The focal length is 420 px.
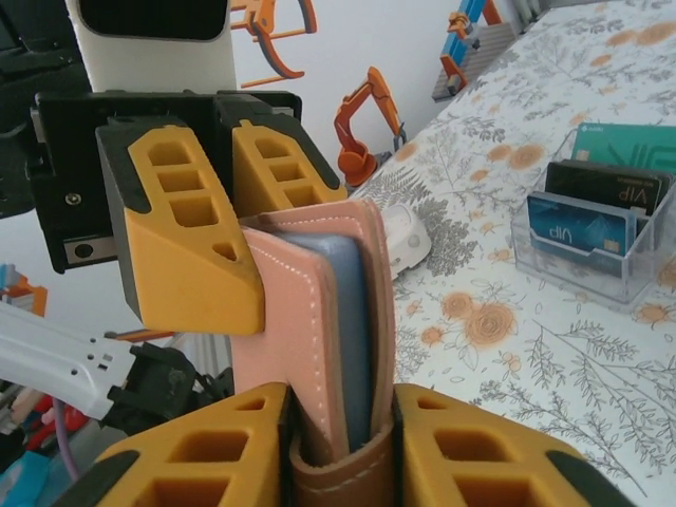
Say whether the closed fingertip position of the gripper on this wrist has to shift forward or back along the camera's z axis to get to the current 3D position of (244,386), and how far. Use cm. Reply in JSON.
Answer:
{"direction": "forward", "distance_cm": 2.3}

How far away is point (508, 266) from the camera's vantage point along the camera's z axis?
396 millimetres

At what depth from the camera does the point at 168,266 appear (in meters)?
0.10

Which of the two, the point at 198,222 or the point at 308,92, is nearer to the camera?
the point at 198,222

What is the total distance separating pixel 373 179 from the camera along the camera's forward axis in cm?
67.5

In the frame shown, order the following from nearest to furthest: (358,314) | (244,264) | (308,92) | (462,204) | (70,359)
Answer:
(358,314)
(244,264)
(70,359)
(462,204)
(308,92)

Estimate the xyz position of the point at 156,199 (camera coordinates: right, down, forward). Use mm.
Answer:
(-46, -13, 104)

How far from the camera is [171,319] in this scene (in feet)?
0.35

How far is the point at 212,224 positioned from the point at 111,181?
28 mm

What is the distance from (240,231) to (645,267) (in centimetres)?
31.7

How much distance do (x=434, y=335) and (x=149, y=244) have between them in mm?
341

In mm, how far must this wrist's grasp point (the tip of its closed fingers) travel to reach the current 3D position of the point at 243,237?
46

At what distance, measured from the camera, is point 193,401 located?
1.418 ft

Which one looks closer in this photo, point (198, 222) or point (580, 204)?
point (198, 222)

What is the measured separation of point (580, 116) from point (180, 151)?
19.06 inches

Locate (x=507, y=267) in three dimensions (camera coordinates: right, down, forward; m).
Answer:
(0.161, 0.014, 0.396)

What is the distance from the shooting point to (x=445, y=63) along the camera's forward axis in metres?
0.74

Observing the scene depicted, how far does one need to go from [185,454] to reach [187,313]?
42 mm

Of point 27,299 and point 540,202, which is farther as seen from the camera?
point 27,299

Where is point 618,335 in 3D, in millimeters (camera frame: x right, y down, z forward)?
(201, 60, 297)

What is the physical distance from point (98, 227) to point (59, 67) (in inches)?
3.61

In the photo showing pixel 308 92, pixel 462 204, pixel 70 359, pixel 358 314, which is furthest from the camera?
pixel 308 92

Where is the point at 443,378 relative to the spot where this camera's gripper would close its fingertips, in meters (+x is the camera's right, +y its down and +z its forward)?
(0.091, 0.076, 0.271)

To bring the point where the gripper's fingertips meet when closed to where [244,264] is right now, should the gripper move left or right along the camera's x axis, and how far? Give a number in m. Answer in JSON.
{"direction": "left", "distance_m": 0.023}

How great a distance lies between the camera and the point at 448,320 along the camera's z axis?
0.40 metres

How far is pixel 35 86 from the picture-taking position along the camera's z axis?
0.19 metres

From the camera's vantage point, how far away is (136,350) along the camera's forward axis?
1.362 feet
